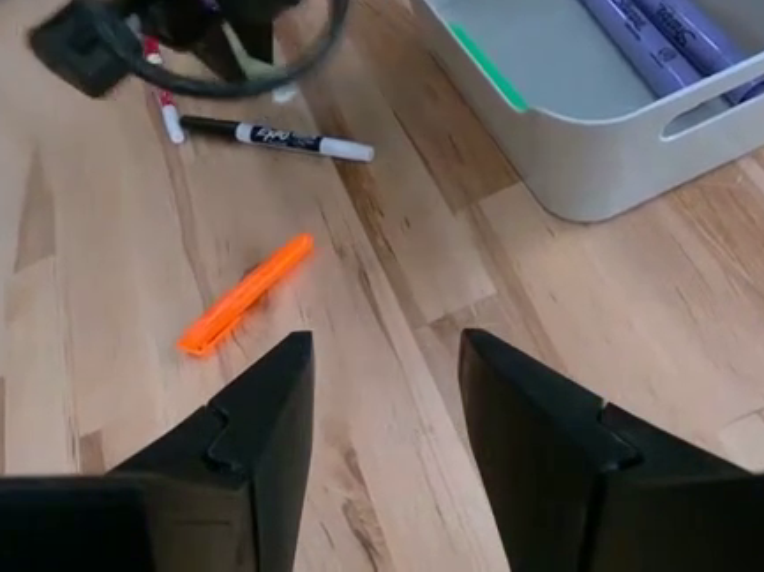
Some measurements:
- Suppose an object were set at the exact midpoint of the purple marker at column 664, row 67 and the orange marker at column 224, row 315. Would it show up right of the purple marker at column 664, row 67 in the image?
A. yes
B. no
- B
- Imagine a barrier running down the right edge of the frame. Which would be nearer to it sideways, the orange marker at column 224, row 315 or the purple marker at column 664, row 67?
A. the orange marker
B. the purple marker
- B
